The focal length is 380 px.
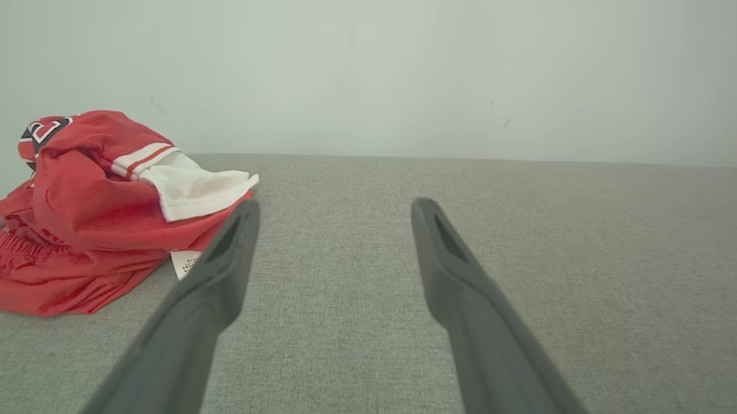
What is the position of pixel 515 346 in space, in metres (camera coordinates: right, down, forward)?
(0.026, 0.025, 0.070)

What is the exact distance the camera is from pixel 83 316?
0.822 ft

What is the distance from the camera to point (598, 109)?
0.656 meters

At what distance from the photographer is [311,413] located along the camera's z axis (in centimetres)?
21.1

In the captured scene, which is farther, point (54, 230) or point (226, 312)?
point (54, 230)

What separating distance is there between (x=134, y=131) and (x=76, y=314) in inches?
6.00

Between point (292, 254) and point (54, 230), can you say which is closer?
point (54, 230)

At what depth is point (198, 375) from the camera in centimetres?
7.0

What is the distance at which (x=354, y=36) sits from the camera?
0.568 metres

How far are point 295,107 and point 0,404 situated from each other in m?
0.510

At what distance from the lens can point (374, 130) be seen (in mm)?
643

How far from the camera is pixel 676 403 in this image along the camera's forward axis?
0.233m

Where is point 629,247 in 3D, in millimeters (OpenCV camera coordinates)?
(225, 35, 346)

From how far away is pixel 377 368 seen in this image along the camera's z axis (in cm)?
23.5

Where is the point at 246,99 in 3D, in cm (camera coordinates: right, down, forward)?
(-19.7, -17.4, 59.8)

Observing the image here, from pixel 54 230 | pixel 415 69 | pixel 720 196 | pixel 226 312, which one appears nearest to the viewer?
pixel 226 312

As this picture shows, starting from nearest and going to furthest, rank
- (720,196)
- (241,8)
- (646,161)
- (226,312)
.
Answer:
1. (226,312)
2. (720,196)
3. (241,8)
4. (646,161)

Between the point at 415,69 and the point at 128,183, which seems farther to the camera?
the point at 415,69

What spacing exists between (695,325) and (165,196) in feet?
1.283

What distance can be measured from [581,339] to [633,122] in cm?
56.0

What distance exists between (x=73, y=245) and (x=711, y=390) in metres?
0.413

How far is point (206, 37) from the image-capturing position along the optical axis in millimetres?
548

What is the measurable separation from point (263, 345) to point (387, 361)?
0.262ft
